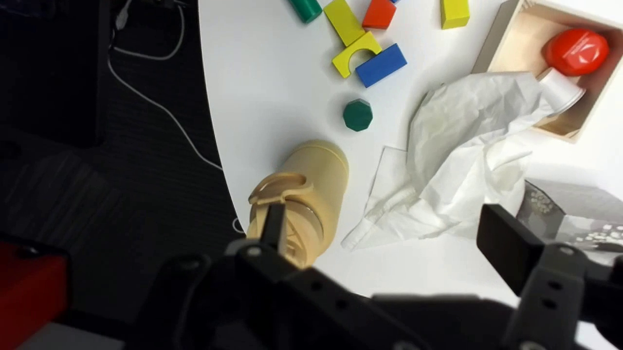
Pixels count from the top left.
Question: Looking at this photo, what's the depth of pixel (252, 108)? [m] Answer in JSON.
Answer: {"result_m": 0.546}

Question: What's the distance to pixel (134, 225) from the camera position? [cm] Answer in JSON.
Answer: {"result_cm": 166.3}

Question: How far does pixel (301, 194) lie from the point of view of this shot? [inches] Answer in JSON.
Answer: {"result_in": 13.3}

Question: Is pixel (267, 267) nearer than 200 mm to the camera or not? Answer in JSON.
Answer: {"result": true}

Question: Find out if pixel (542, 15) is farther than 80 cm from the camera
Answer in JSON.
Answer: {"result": false}

